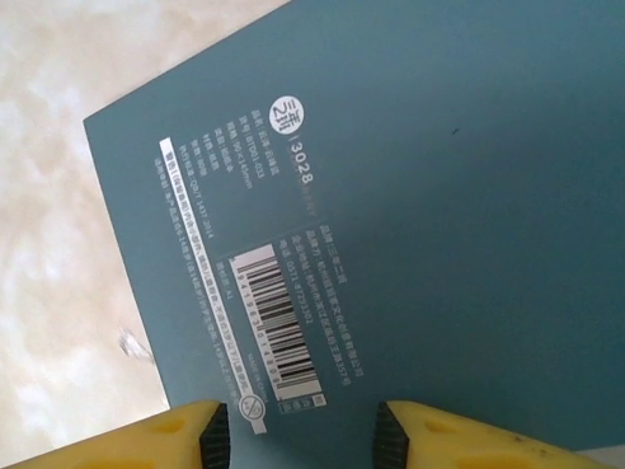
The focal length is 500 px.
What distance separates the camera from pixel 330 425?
0.10 meters

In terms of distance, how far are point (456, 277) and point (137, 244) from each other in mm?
70

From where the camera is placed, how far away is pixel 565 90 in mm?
85

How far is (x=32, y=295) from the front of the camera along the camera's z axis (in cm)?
13.7

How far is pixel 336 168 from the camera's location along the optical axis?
0.10 metres

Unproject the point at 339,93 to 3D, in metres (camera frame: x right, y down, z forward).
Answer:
(0.005, -0.028, 0.098)

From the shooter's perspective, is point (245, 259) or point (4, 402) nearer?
point (245, 259)

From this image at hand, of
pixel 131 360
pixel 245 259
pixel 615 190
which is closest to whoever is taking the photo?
pixel 615 190

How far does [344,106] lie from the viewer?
0.10 meters

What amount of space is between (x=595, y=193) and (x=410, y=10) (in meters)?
0.05

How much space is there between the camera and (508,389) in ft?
0.29

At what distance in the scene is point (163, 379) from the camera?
11.2 cm

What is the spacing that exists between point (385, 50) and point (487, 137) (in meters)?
0.03

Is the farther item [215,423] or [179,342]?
[179,342]

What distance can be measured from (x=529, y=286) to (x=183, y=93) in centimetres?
8.1

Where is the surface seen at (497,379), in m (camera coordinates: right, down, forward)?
(0.033, 0.026, 0.089)

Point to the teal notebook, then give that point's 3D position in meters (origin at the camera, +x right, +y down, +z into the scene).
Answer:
(469, 182), at (0.028, -0.009, 0.090)

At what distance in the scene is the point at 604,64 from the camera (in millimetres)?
83
